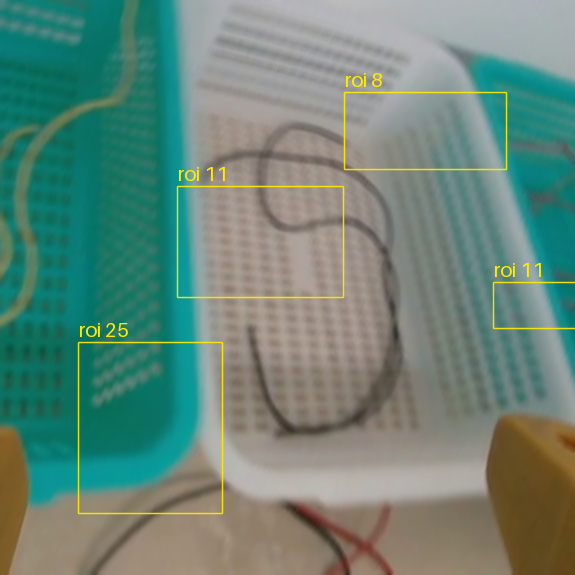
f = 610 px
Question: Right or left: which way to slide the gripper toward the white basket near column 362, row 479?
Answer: right

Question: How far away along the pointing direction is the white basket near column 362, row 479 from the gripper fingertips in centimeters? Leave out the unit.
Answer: 14.4

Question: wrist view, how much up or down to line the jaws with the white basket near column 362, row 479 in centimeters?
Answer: down by 17.1

